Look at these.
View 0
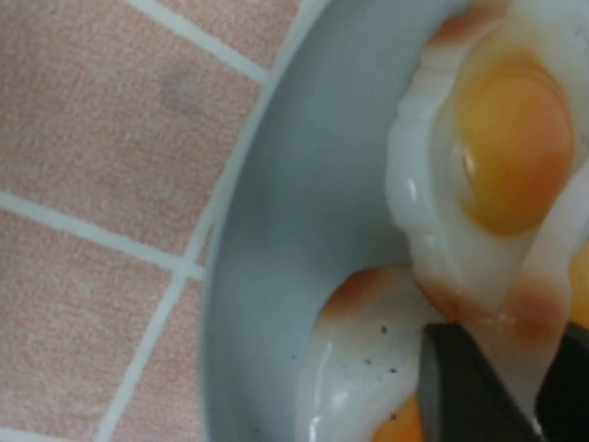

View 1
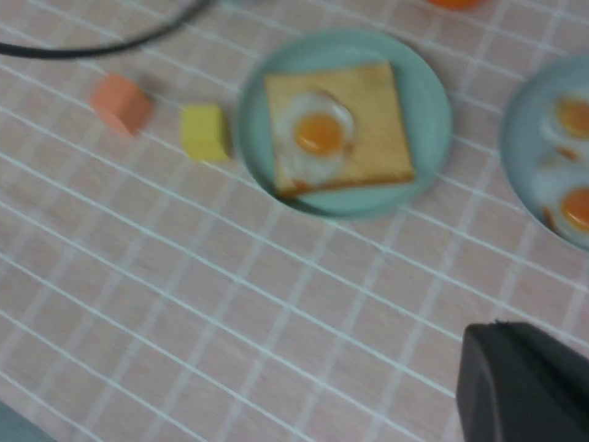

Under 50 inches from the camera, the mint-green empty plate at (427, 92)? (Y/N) Y
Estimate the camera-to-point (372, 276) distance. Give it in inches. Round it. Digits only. 18
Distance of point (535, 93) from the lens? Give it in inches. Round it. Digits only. 19
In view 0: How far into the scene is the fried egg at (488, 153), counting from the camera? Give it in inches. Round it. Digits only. 5
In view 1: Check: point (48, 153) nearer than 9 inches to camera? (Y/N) N
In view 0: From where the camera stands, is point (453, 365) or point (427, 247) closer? point (453, 365)
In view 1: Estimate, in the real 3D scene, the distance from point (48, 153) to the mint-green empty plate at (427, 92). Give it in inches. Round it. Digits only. 14
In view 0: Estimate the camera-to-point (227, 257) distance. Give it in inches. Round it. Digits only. 4
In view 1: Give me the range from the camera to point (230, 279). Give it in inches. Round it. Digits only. 18
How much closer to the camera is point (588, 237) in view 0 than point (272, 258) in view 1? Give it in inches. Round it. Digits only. 14
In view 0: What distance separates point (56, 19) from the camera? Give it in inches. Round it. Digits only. 4
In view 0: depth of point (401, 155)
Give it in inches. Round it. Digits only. 5
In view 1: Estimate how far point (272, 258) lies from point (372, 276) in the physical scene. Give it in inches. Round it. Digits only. 3
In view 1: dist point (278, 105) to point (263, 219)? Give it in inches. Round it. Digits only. 4
